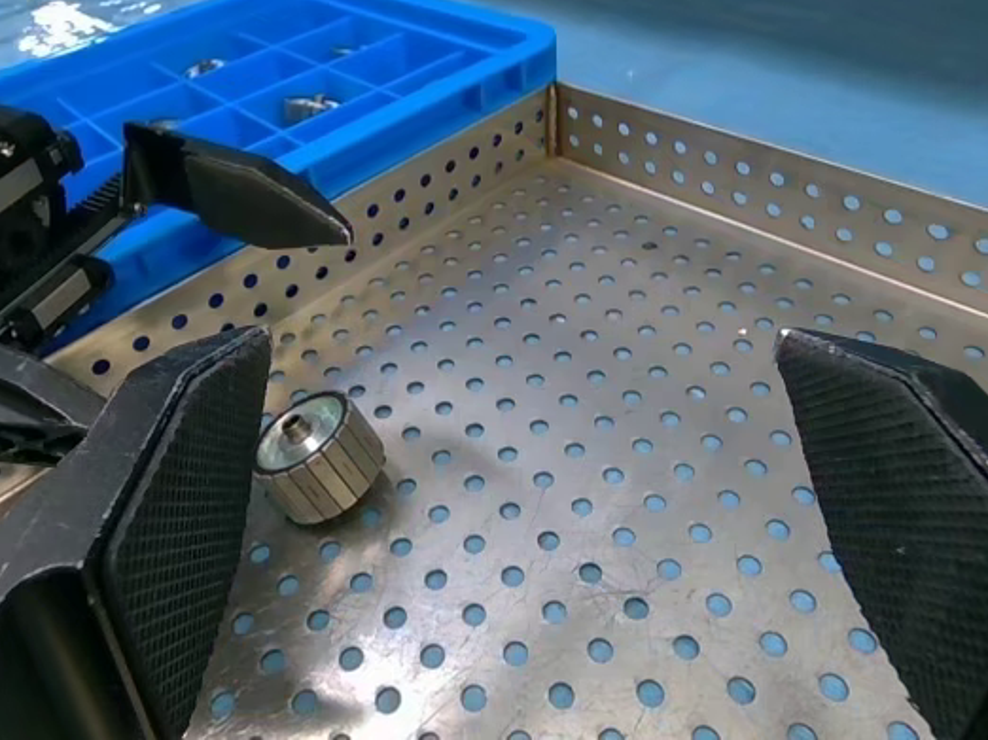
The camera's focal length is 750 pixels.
**Question:** Would the horizontal pixel coordinate of the centre be smaller than that of the metal roller? Answer in JSON.
**Answer:** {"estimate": "no"}

**Question:** Is a right pan the correct fix for the blue tray at column 343, row 53 being off-centre? Answer in JSON.
**Answer:** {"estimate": "no"}

**Question:** Would a small pan to the left move the metal roller closer to the edge of the picture? Answer in JSON.
**Answer:** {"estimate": "no"}

